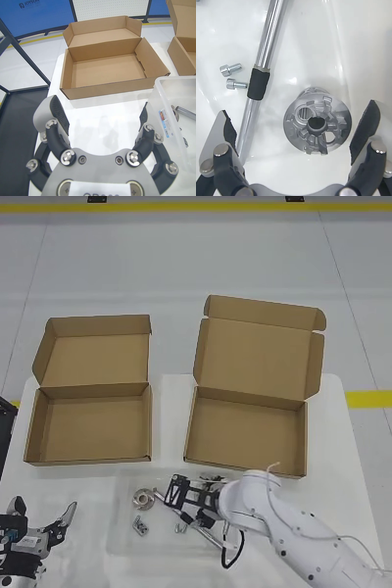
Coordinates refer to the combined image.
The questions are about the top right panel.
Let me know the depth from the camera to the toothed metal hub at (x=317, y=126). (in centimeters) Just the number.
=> 11.3
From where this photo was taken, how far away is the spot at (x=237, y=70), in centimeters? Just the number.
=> 16.6
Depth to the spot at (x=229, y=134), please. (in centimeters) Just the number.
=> 9.9
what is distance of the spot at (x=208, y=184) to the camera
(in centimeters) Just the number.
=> 7.8
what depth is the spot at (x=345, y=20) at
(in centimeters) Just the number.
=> 13.8
